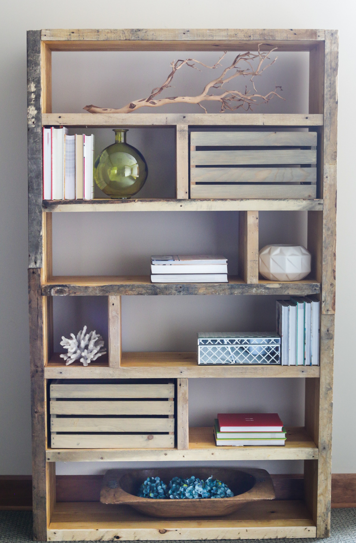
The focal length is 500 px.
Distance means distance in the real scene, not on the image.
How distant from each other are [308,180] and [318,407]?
2.86 feet

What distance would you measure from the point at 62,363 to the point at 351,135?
5.01 ft

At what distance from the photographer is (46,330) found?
194cm

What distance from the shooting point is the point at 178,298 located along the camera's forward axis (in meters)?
2.16

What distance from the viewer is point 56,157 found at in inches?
71.7

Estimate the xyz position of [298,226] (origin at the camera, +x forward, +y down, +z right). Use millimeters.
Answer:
(2141, -194, 519)

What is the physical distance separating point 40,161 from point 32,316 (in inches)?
22.5

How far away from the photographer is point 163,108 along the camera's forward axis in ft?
6.78

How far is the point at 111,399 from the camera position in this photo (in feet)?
6.34

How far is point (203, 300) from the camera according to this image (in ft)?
7.10

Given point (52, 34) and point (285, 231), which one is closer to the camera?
point (52, 34)

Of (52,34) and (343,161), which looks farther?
(343,161)

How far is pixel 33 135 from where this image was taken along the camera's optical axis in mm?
1804

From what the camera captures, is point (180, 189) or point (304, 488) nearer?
point (180, 189)

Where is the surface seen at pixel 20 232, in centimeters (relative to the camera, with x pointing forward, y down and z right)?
(212, -17, -68)

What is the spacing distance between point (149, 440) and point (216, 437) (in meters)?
0.26

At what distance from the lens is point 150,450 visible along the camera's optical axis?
1.90m

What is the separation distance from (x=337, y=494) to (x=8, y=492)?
1437mm

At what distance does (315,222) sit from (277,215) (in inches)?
7.9

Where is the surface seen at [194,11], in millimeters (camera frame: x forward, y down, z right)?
(2042, -1067, 69)

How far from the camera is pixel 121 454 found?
6.19 feet
